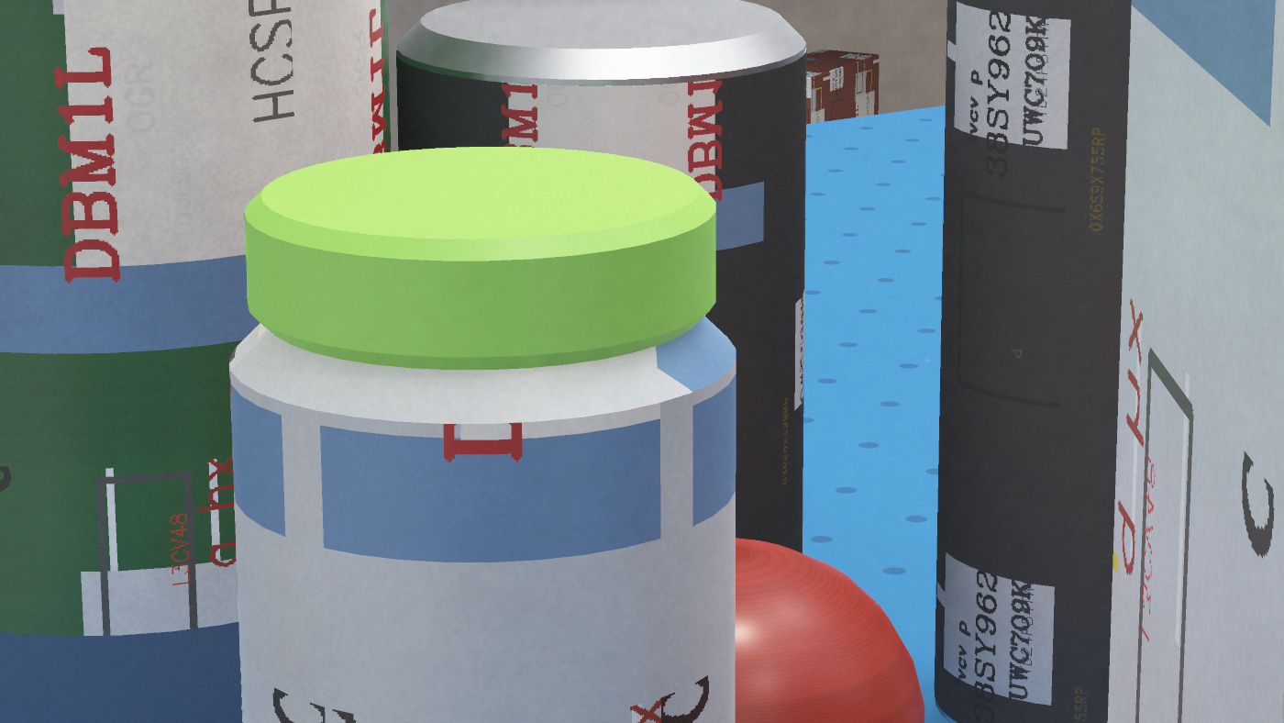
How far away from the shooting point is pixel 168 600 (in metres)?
0.510

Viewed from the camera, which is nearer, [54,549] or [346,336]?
[346,336]

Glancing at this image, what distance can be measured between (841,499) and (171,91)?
0.252 meters

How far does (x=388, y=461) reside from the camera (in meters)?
0.382

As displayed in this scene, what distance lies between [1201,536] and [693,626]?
0.474 ft

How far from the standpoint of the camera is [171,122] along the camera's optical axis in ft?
1.616

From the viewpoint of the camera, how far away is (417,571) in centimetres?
38.5

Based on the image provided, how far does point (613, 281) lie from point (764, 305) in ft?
0.525

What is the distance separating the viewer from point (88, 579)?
50.7cm

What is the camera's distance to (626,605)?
1.281ft

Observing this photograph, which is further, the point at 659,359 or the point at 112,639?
the point at 112,639

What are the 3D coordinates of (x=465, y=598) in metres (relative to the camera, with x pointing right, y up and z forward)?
(-0.020, -0.027, 0.385)

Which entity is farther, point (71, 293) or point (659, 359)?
point (71, 293)

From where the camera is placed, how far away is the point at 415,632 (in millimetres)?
387

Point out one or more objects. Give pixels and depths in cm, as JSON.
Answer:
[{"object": "jar", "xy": [484, 444], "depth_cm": 38.0}]

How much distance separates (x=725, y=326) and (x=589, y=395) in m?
0.153

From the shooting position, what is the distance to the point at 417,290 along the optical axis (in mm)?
379

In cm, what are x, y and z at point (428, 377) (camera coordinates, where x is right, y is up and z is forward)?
(-2.4, -0.2, 38.3)
